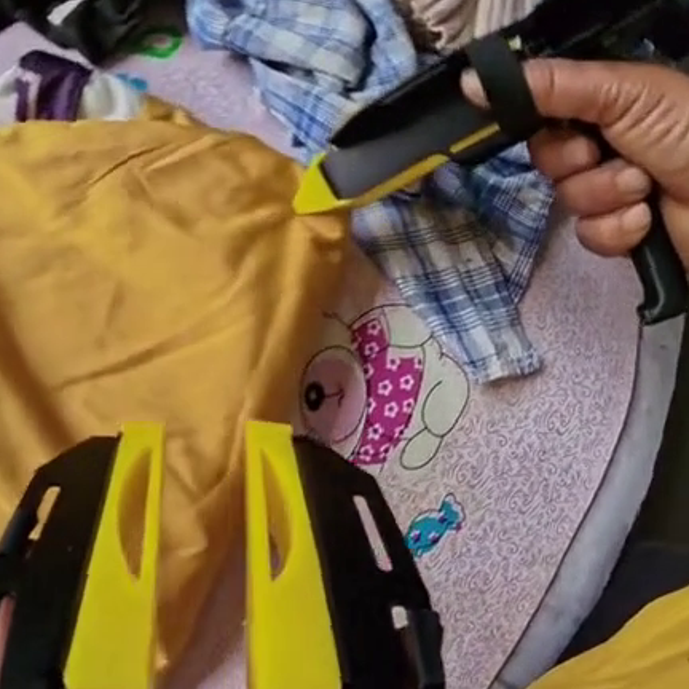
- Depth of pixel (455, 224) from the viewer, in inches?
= 16.9
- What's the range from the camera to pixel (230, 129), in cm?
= 41.2
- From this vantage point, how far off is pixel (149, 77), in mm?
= 417
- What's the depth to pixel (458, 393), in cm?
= 39.6
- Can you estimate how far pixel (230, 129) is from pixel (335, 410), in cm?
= 28.3
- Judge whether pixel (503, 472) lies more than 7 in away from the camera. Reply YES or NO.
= YES
